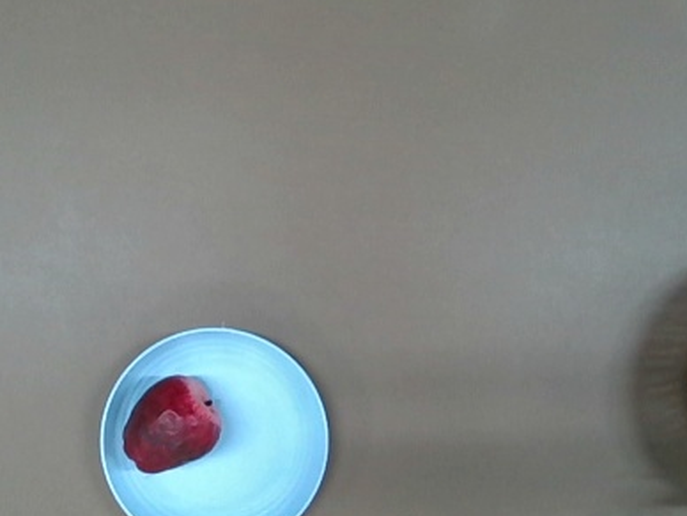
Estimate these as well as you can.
So how far is the point at x=20, y=293 from the point at x=519, y=316 (cm)? Answer: 45.3 centimeters
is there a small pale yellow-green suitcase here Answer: No
